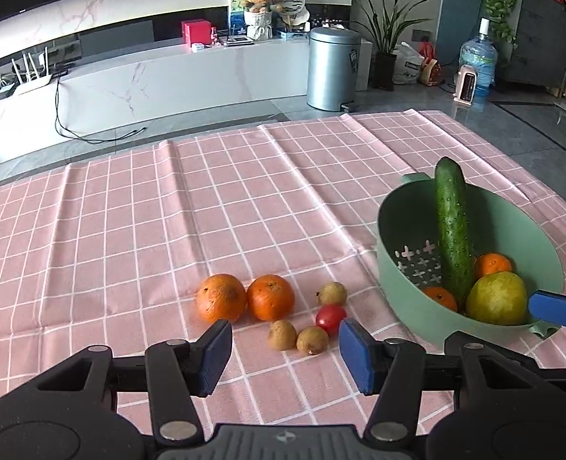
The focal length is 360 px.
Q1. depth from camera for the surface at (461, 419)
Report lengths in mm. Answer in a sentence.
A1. The surface at (461, 419) is at a depth of 56 mm.

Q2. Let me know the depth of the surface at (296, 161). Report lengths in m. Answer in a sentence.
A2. From the viewpoint of this photo, the surface at (296, 161) is 0.530 m away.

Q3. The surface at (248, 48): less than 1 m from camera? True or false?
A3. false

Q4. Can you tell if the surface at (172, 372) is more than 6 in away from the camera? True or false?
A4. false

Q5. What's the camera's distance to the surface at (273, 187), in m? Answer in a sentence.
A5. Along the camera's viewing axis, the surface at (273, 187) is 0.477 m out.

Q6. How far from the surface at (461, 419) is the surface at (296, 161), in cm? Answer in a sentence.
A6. The distance from the surface at (296, 161) to the surface at (461, 419) is 49.5 cm.

